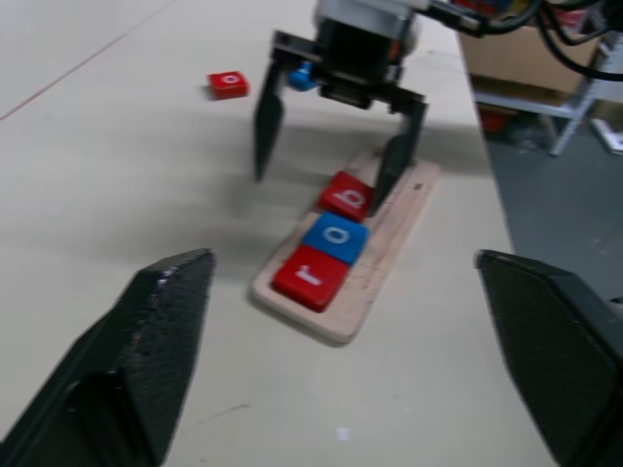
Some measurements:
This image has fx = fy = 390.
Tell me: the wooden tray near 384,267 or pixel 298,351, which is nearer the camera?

Pixel 298,351 is nearer the lens.

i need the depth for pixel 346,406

Roughly 0.171 meters from the viewpoint.

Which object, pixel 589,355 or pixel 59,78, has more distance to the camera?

Pixel 59,78 is deeper.

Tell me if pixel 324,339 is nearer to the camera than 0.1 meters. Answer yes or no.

No.

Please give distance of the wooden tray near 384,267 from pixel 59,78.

It's about 0.347 meters.

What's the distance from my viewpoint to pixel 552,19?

About 0.250 meters from the camera.

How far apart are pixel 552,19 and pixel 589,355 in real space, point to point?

Somewhere around 0.271 meters.

